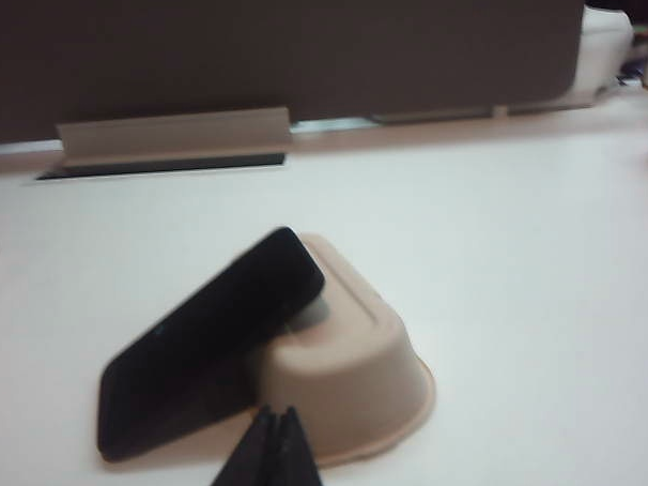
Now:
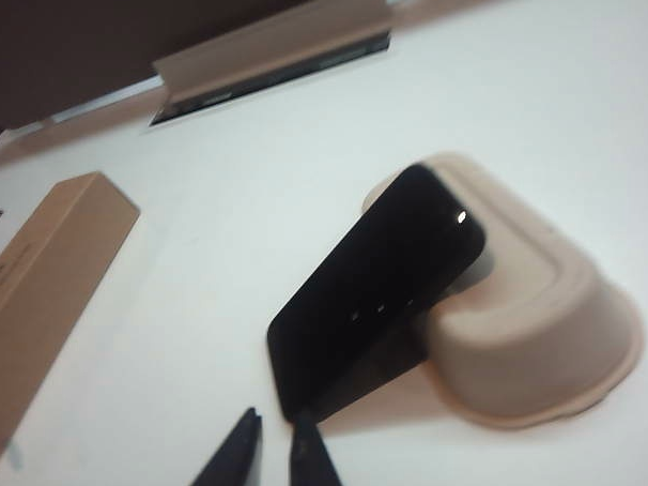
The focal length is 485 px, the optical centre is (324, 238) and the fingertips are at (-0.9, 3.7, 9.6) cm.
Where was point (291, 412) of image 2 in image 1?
[107, 445]
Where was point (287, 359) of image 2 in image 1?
[118, 393]
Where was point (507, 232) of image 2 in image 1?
[343, 293]
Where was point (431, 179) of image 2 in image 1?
[290, 235]
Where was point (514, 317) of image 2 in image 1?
[335, 352]
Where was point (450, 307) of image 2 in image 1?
[285, 343]
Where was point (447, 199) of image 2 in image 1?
[299, 249]
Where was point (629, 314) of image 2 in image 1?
[426, 379]
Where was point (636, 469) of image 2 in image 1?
out of view
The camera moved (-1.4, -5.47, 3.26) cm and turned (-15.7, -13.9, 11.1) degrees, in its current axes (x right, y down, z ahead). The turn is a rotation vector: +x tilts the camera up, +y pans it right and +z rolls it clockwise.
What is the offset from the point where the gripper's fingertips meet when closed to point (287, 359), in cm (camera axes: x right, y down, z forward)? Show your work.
Same point in image 1: (118, 393)
Lens distortion: small
With the camera's turn undone = (118, 393) rotated by (15.7, 13.9, -11.1) degrees = (270, 272)
Shift in y = 272 - 359 = -87 px
Pixels from centre = 272 - 238 = 34 px
Depth = (focal length * move down - pixels from centre * move ahead) / shift = (485 * (-5.47) - 34 * 3.26) / (-87) = (-2652.95 - 110.84) / (-87) = -2763.79 / (-87) = 31.8 cm
Right of the camera = (x - centre x) * depth / focal length = (287 - 324) * 31.8 / 485 = -2.4 cm
Down from the camera = (y - centre y) * depth / focal length = (359 - 238) * 31.8 / 485 = 7.9 cm
From the fingertips = (right, down, depth) - fingertips = (-2.4, 7.9, 31.8) - (-0.9, 3.7, 9.6) = (-1.5, 4.2, 22.2) cm
Between the fingers? no
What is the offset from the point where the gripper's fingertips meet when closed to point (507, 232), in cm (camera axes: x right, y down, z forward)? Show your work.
Same point in image 1: (343, 293)
Lens distortion: small
With the camera's turn undone = (343, 293) rotated by (15.7, 13.9, -11.1) degrees = (463, 142)
Shift in y = 142 - 232 = -90 px
Pixels from centre = 142 - 238 = -96 px
Depth = (focal length * move down - pixels from centre * move ahead) / shift = (485 * (-5.47) - (-96) * 3.26) / (-90) = (-2652.95 - (-312.96)) / (-90) = -2339.99 / (-90) = 26.0 cm
Right of the camera = (x - centre x) * depth / focal length = (507 - 324) * 26.0 / 485 = 9.8 cm
Down from the camera = (y - centre y) * depth / focal length = (232 - 238) * 26.0 / 485 = -0.3 cm
From the fingertips = (right, down, depth) - fingertips = (9.8, -0.3, 26.0) - (-0.9, 3.7, 9.6) = (10.7, -4.0, 16.4) cm
Between the fingers? no
